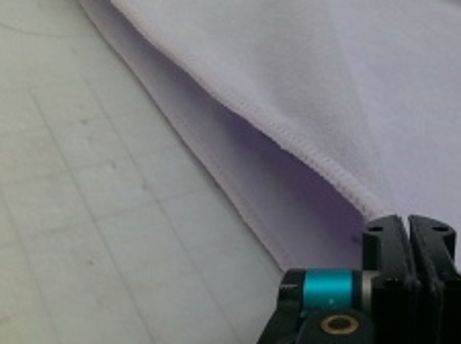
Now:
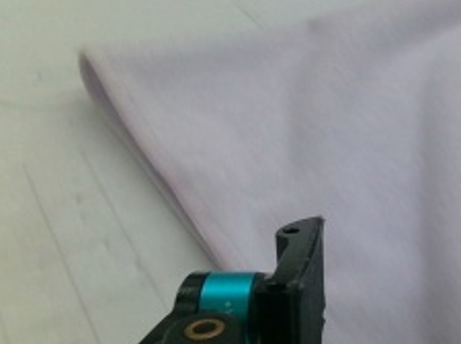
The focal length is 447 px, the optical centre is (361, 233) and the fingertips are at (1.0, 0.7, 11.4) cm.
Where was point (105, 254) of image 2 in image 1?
[112, 174]
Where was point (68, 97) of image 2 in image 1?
[70, 27]
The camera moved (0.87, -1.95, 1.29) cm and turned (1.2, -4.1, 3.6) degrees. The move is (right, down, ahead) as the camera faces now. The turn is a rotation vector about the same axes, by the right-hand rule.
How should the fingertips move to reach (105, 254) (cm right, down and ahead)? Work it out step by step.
Match in image 1: (112, 174)
Lens distortion: small
Without the rotation = (112, 174) rotated by (-1.2, 4.1, -3.6) degrees = (150, 200)
Parallax in y = 200 - 254 = -54 px
Pixels from centre = 200 - 233 = -33 px
Depth = (focal length * move down - pixels from centre * move ahead) / parallax = (447 * (-1.95) - (-33) * 1.29) / (-54) = (-871.65 - (-42.57)) / (-54) = -829.08 / (-54) = 15.4 cm
Right of the camera = (x - centre x) * depth / focal length = (105 - 361) * 15.4 / 447 = -8.8 cm
Down from the camera = (y - centre y) * depth / focal length = (254 - 233) * 15.4 / 447 = 0.7 cm
From the fingertips = (right, down, depth) - fingertips = (-8.8, 0.7, 15.4) - (1.0, 0.7, 11.4) = (-9.8, 0.0, 4.0) cm
Would the fingertips close on that exact spot? no
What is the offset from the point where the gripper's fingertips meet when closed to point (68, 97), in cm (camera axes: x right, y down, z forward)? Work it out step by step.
Match in image 1: (70, 27)
Lens distortion: small
Without the rotation = (70, 27) rotated by (-1.2, 4.1, -3.6) degrees = (105, 63)
Parallax in x = 105 - 68 = 37 px
Pixels from centre = 105 - 361 = -256 px
Depth = (focal length * move right - pixels from centre * move ahead) / parallax = (447 * 0.87 - (-256) * 1.29) / 37 = (388.89 - (-330.24)) / 37 = 719.13 / 37 = 19.4 cm
Right of the camera ~ -12.9 cm
Down from the camera ~ -6.0 cm
From the fingertips = (right, down, depth) - fingertips = (-12.9, -6.0, 19.4) - (1.0, 0.7, 11.4) = (-13.9, -6.7, 8.0) cm
Would the fingertips close on that exact spot? no
